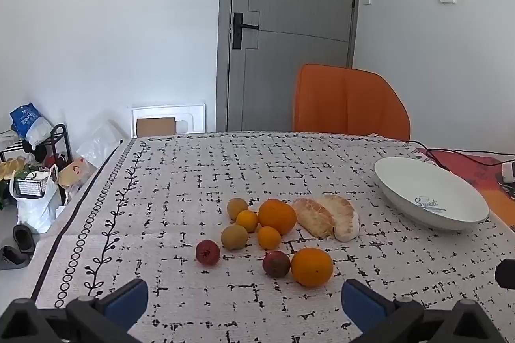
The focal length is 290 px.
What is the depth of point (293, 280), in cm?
27.2
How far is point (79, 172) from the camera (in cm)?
153.1
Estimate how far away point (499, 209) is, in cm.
43.4
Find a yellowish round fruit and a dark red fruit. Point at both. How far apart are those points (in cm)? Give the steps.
Yellowish round fruit: at (234, 235), depth ~ 30.1 cm
Dark red fruit: at (208, 254), depth ~ 28.0 cm
Gap across the image ~ 2.9 cm
Depth gap = 30.1 - 28.0 = 2.1 cm
Distance = sqrt(gap across the image**2 + depth gap**2) = sqrt(2.9**2 + 2.1**2) = 3.6 cm
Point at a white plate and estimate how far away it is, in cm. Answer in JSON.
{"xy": [427, 193], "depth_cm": 43.4}
